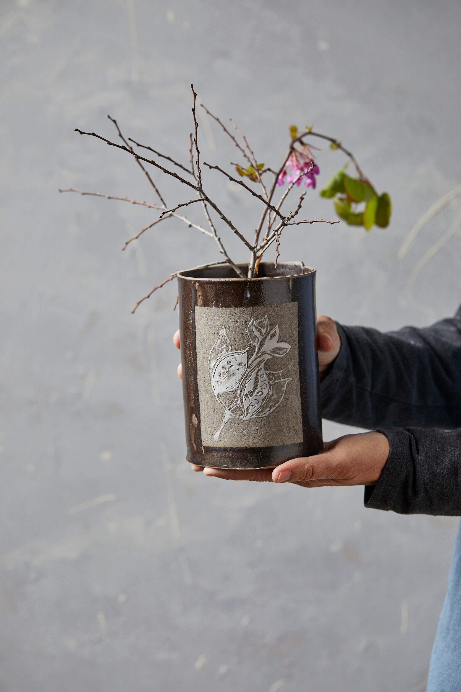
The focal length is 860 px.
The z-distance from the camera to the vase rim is 851 mm.
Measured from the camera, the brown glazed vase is 757 mm away.
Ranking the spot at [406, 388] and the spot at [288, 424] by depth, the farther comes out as the spot at [406, 388].
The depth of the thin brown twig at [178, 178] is 793 mm.
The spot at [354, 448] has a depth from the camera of 788 mm.
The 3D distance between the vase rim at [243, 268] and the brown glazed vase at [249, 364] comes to 133 mm.
